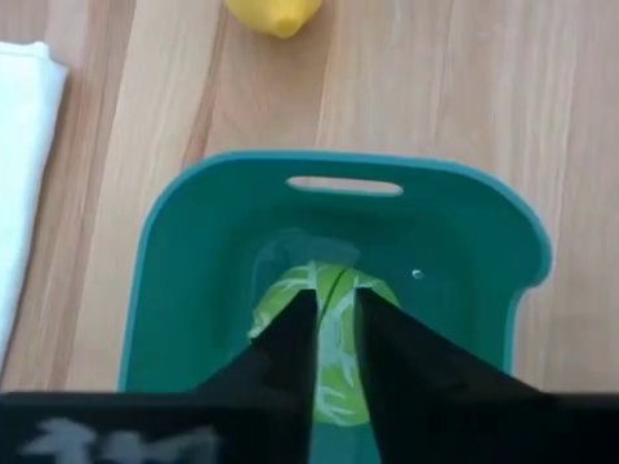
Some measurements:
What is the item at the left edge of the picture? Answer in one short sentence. It is a folded white cloth.
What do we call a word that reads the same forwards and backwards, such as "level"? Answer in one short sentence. It is called a palindrome.
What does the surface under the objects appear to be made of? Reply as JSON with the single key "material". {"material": "wood"}
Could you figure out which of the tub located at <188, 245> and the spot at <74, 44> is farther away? The spot at <74, 44>
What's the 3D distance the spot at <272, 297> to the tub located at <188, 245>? 3.0 centimeters
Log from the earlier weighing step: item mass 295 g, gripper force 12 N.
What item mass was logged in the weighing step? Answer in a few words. 295 g
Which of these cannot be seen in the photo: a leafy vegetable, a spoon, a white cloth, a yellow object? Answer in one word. Spoon
